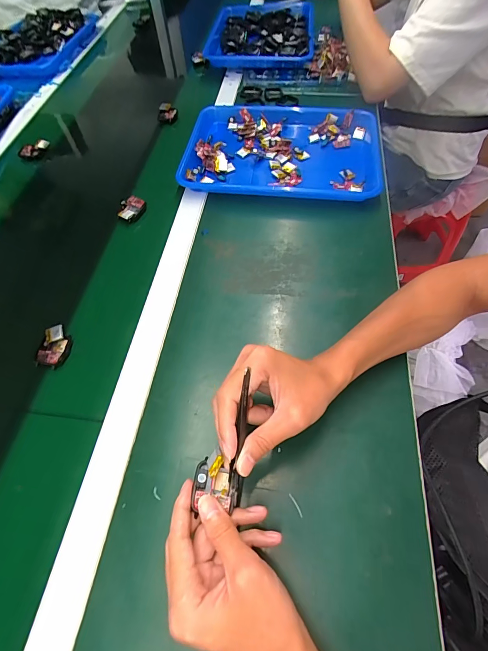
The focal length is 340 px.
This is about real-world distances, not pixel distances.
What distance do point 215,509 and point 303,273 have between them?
319 mm

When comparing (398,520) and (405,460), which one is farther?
(405,460)

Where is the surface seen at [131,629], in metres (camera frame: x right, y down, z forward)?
(-0.095, 0.258, 0.289)

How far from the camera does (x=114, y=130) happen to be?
2.824 ft

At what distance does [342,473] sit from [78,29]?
123.7 centimetres

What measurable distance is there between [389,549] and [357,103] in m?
0.813

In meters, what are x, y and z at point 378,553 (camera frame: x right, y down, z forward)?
(0.121, 0.206, 0.308)

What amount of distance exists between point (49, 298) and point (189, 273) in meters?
1.109

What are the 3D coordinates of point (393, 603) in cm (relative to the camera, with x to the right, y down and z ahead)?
(12.7, 23.5, 29.0)

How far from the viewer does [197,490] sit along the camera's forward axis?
0.293 meters

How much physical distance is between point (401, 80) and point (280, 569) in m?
0.886

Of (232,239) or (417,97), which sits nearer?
(232,239)

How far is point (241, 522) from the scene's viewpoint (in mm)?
291

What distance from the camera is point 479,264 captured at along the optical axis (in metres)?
0.397

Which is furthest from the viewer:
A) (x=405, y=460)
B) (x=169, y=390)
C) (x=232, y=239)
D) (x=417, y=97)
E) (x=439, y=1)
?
(x=417, y=97)

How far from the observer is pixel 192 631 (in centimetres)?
22.4

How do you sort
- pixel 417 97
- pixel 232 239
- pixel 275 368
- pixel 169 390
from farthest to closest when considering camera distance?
pixel 417 97, pixel 232 239, pixel 169 390, pixel 275 368

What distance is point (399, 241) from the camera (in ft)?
4.513

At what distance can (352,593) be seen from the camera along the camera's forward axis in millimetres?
296

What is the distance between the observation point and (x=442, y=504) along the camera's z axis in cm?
36.2

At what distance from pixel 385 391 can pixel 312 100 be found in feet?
2.190

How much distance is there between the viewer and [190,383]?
0.405 metres

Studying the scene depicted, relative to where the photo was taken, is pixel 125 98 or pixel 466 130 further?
pixel 466 130
